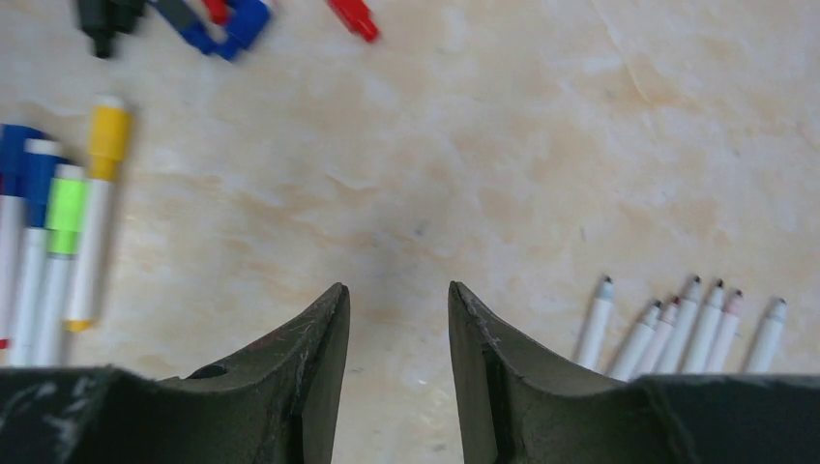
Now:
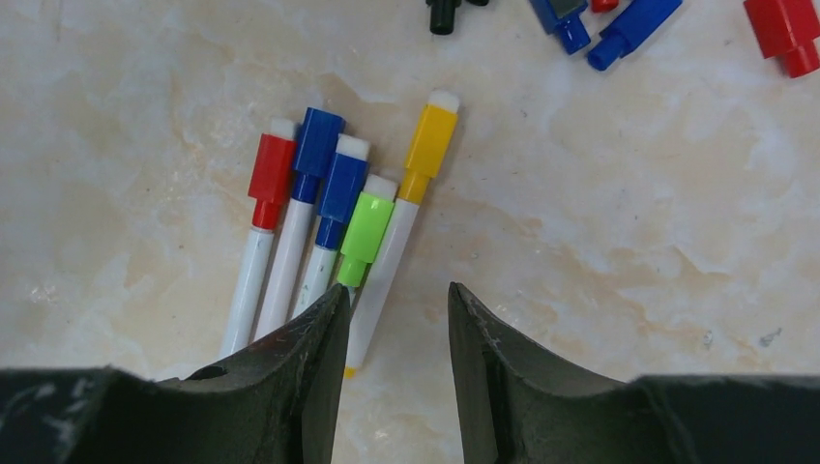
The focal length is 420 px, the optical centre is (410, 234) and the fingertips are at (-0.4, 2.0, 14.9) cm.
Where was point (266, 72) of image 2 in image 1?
out of view
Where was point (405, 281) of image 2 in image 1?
[117, 243]
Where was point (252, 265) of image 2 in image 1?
out of view
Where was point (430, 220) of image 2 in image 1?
[129, 194]
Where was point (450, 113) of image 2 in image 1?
[113, 108]
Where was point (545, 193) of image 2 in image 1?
[217, 156]
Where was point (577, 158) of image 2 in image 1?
[235, 126]
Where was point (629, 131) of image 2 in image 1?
[269, 100]
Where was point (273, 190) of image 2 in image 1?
out of view
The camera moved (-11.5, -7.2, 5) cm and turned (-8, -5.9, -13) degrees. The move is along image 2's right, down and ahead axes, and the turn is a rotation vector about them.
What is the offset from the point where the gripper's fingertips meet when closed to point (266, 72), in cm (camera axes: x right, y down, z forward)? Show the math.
Match in image 1: out of view, so can't triangulate
Depth by eye ≈ 15.5 cm
Right of the camera = (x − centre x) × depth / focal length = (266 − 410) × 15.5 / 420 = -5.3 cm
Down from the camera = (y − centre y) × depth / focal length = (72 − 234) × 15.5 / 420 = -6.0 cm
From the fingertips = (right, down, depth) − fingertips = (-5.3, -6.0, 15.5) − (-0.4, 2.0, 14.9) = (-4.9, -8.0, 0.6) cm
Would the fingertips close on that exact spot? no
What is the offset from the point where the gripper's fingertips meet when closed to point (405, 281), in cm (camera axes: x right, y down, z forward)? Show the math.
Match in image 1: (117, 243)
Lens distortion: small
Without the rotation = (117, 243) rotated by (8, 5.9, 13) degrees = (184, 127)
Shift in x = 184 − 405 = -221 px
Pixels from centre = 184 − 410 = -226 px
Depth = (focal length × move right − pixels from centre × move ahead) / shift = (420 × (-11.5) − (-226) × 5) / (-221) = (-4830 − (-1130)) / (-221) = -3700 / (-221) = 16.7 cm
Right of the camera = (x − centre x) × depth / focal length = (405 − 410) × 16.7 / 420 = -0.2 cm
Down from the camera = (y − centre y) × depth / focal length = (281 − 234) × 16.7 / 420 = 1.9 cm
From the fingertips = (right, down, depth) − fingertips = (-0.2, 1.9, 16.7) − (-0.4, 2.0, 14.9) = (0.2, -0.1, 1.8) cm
Would the fingertips close on that exact spot? maybe
